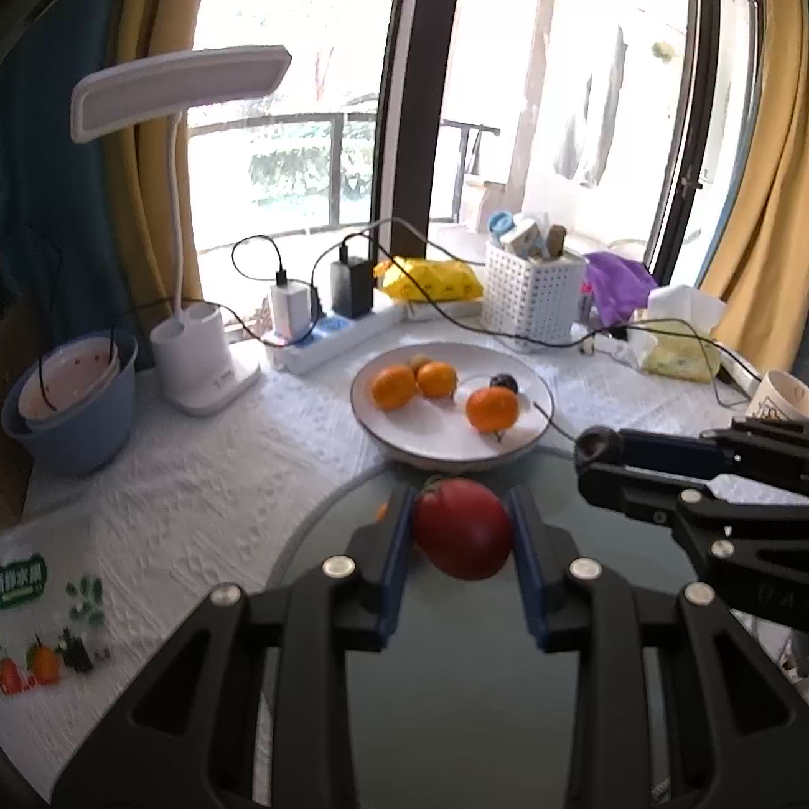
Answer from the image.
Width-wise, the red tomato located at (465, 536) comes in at 1.3 inches.
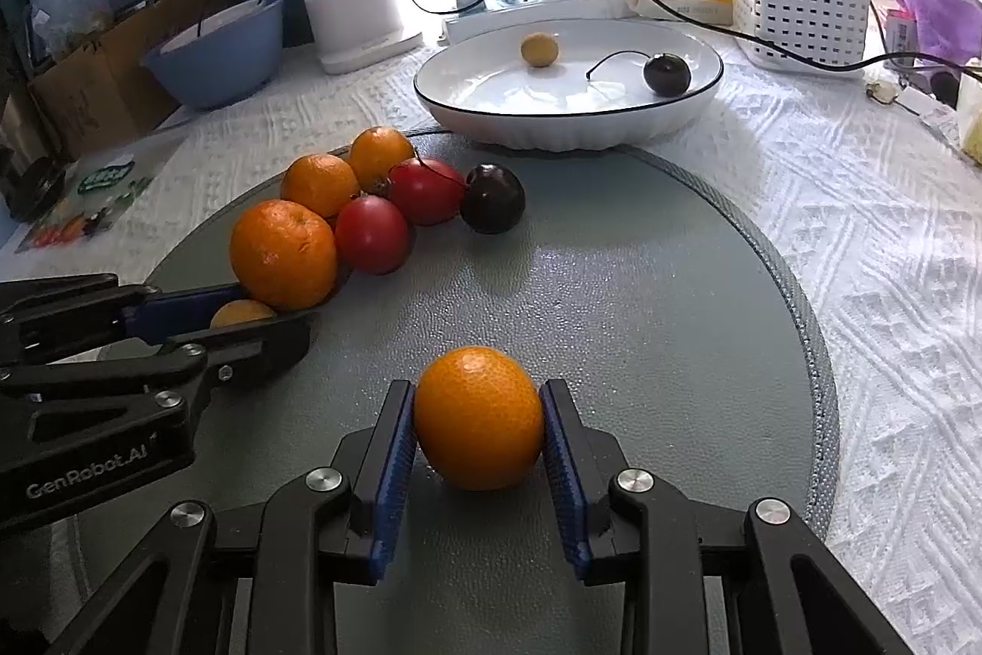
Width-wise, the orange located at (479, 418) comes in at 1.2 inches.
